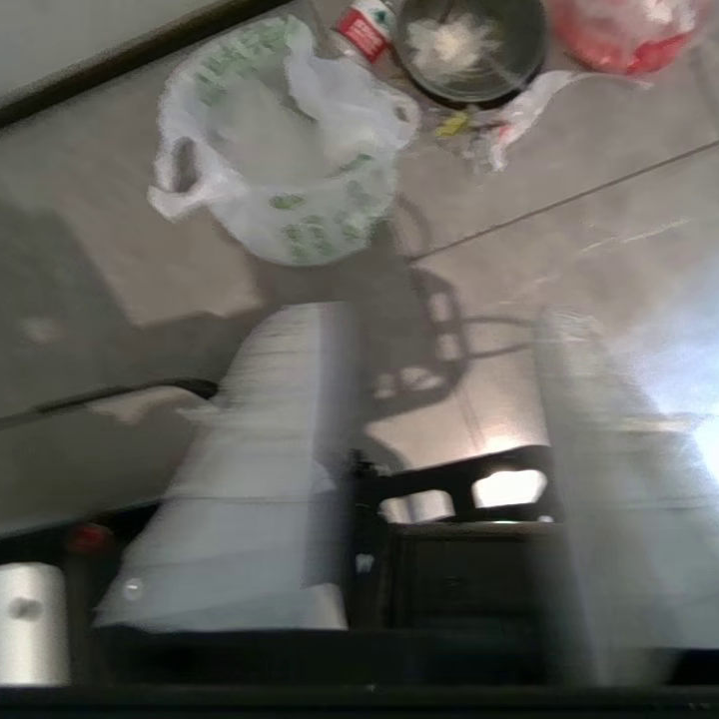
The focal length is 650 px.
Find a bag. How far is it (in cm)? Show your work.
Location: (298, 208)
Edges: (238, 240), (316, 56)
Size in the image = sqrt((316 - 238)^2 + (240 - 56)^2) = 200 px
Actual size ≈ 20.4 cm
Depth = focal length * actual size / size in the image = 650 * 20.4 / 200 = 66.3 cm
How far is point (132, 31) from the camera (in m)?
0.78
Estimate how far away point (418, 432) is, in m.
0.81
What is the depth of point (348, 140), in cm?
64.2
